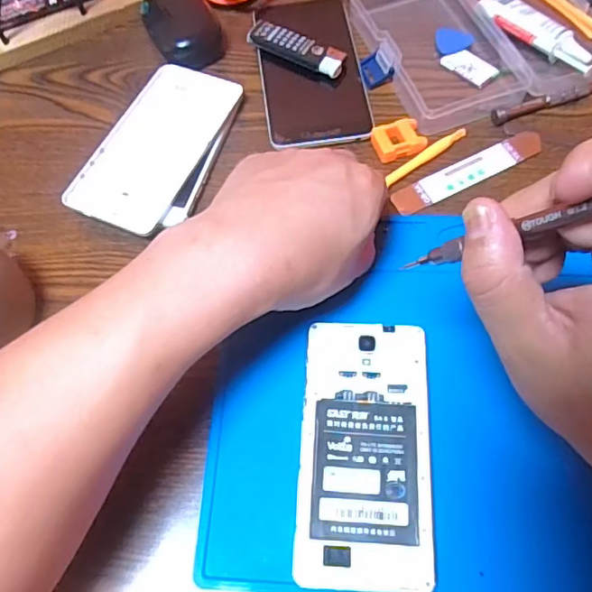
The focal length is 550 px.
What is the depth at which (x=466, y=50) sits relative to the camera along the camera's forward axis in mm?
435

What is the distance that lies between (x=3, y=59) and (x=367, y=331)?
1.240ft

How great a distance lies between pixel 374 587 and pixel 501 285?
0.547 ft

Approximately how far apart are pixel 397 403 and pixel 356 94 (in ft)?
0.785

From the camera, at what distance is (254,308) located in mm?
251

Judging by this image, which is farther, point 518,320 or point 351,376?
point 351,376

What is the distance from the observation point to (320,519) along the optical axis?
0.288m

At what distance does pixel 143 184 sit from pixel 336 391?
200 millimetres

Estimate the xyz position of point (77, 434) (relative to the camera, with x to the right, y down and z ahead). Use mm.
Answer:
(-85, 54, 213)

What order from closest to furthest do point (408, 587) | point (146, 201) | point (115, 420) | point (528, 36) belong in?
point (115, 420), point (408, 587), point (146, 201), point (528, 36)

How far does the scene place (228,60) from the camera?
0.448 meters

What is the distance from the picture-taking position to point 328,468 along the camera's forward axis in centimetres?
29.8

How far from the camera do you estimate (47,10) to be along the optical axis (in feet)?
1.497

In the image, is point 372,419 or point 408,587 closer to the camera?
point 408,587

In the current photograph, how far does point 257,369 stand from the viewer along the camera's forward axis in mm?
330

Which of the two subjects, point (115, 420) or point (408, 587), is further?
point (408, 587)

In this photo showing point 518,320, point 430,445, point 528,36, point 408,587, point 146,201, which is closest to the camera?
point 518,320

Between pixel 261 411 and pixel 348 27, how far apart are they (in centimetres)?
32.0

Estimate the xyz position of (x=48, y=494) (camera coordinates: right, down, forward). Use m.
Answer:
(-0.094, 0.076, 0.209)

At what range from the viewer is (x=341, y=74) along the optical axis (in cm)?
42.3

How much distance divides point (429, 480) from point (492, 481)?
38 millimetres

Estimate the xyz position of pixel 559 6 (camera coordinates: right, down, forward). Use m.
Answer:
(0.211, -0.232, 0.441)

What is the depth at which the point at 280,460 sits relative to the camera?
0.306 metres
